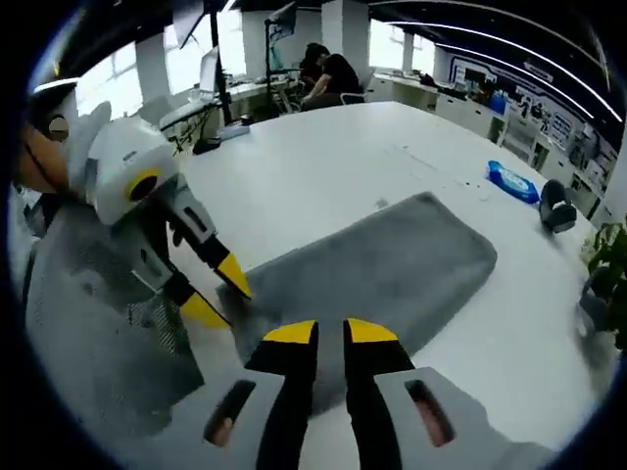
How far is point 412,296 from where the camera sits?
215mm

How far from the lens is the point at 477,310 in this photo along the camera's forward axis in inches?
7.62

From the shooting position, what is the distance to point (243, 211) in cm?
33.1

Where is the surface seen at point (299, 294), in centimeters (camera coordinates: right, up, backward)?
(-2.8, -7.3, -22.1)

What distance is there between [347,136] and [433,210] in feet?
1.20

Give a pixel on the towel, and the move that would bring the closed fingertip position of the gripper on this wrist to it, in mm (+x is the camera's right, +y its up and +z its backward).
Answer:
(392, 264), offset (74, 10, -121)

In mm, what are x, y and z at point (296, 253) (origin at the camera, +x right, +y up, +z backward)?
(-36, -31, -260)

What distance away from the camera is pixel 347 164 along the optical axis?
0.43 metres

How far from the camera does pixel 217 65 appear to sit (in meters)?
0.60

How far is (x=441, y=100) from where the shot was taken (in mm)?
2003

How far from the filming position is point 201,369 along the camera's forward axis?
0.15 m

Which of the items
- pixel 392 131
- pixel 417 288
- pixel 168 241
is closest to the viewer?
pixel 417 288

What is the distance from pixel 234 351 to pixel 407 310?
192 millimetres

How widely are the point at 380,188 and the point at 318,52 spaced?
7.656ft

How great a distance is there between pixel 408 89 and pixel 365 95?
118.0cm

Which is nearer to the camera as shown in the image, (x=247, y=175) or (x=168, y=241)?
(x=168, y=241)

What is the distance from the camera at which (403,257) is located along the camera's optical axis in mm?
255

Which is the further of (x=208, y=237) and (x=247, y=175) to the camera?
(x=247, y=175)
